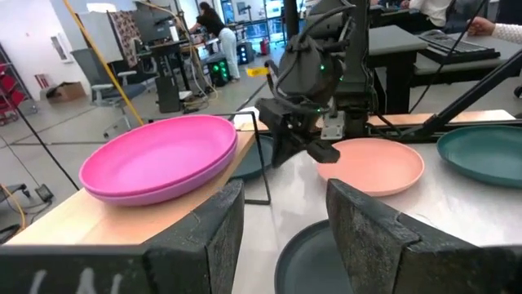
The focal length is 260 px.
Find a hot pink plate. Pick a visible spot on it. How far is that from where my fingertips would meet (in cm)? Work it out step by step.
Where the fingertips would meet: at (287, 195), depth ≈ 11.0 cm
Hot pink plate: at (167, 150), depth ≈ 37.1 cm
Ahead = object depth - fingertip depth = 37.1 - 11.0 = 26.1 cm
Right of the fingertips ≈ -14.4 cm
Down from the fingertips ≈ -1.7 cm
Distance = √(ahead² + right² + down²) = √(26.1² + (-14.4)² + (-1.7)²) = 29.9 cm
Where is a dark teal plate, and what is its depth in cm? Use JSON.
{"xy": [247, 171], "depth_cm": 58.5}
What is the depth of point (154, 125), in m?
0.405
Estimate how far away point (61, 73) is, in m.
4.782
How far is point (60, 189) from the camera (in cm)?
243.6
